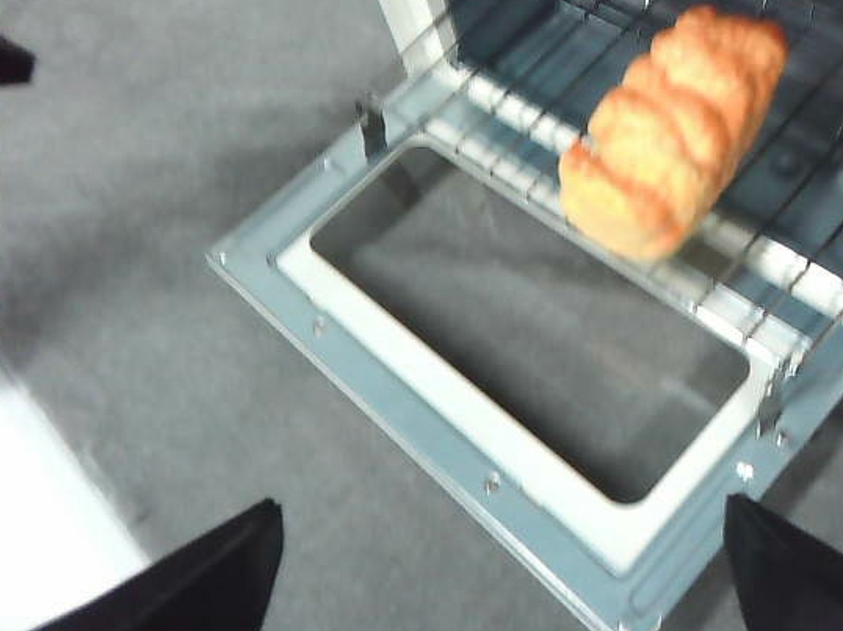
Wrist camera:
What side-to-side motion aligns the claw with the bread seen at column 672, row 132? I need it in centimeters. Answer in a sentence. My estimate is 6.2 cm to the right.
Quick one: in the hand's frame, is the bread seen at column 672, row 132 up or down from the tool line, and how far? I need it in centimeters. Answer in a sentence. Shift 5.3 cm up.
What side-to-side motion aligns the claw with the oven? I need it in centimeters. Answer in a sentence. My estimate is 4.3 cm to the right.
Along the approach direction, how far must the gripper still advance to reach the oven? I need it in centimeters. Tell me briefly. Roughly 21.7 cm ahead of the tips.
